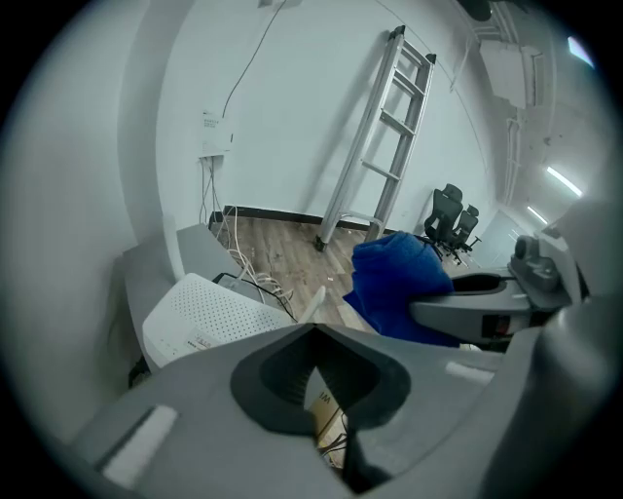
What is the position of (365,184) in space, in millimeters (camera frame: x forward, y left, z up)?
(1260, -500, 627)

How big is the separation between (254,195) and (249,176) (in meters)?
0.143

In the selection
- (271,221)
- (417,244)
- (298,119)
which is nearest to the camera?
(417,244)

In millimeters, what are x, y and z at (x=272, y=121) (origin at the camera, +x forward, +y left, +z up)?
(734, 253, 826)

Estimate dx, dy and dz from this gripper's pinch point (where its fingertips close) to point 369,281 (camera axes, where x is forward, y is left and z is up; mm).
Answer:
(21, -46, 26)

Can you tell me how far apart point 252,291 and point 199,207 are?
614mm

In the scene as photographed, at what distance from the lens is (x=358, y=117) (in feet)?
2.778

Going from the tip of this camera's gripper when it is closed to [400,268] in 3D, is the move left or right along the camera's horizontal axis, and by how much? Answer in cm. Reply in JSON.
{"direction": "right", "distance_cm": 6.7}

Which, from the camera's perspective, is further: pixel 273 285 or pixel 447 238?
pixel 447 238

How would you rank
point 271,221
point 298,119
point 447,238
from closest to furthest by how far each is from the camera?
point 298,119 < point 271,221 < point 447,238

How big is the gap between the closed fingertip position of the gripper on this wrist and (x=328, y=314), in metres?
0.649

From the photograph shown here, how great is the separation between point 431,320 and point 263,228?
109.9cm

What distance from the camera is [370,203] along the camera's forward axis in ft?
4.637

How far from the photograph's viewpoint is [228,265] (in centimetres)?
27.2

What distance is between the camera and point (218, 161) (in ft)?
2.218

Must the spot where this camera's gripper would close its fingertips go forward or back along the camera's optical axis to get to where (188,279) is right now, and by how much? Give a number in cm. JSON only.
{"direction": "forward", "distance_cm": 8.3}

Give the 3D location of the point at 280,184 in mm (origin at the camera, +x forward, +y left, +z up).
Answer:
(1042, 235, 507)

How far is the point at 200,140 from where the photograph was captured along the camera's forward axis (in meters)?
0.428

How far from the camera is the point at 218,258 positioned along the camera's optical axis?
0.276 m

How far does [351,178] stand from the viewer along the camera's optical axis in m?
0.850

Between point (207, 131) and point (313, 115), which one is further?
point (313, 115)

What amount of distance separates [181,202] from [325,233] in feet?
2.760

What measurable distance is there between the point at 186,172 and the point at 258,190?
651mm

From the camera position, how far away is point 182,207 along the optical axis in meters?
0.402

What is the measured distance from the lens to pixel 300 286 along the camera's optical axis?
77.7 cm

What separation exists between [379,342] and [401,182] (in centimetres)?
121.8

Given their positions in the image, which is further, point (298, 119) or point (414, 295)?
point (298, 119)
